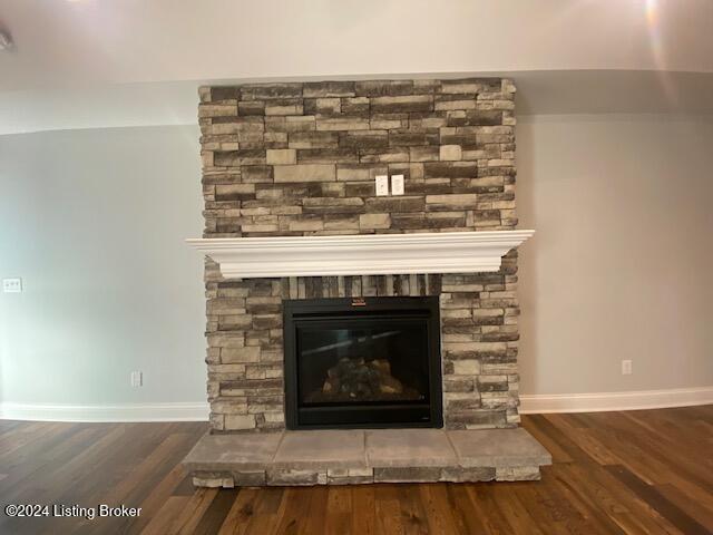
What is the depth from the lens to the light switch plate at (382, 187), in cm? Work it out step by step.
Edge pixels: (381, 174), (382, 196)
Physical size across the view ~ 13.1 cm
Apparent size = sqrt((382 - 381)**2 + (196 - 174)**2) = 22 px
Focal length ~ 450 px
Depth = focal length * physical size / apparent size = 450 * 13.1 / 22 = 268.0 cm
